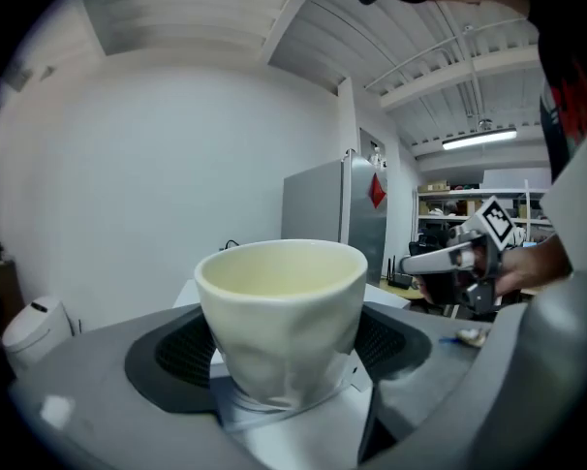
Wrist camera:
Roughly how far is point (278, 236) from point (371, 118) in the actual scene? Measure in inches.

67.1 inches

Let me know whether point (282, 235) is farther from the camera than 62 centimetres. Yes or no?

Yes

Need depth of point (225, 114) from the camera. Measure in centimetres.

82.5 centimetres

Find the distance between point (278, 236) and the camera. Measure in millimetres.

1092 millimetres

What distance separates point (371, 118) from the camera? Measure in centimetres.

127.9 centimetres

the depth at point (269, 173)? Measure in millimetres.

1026 millimetres

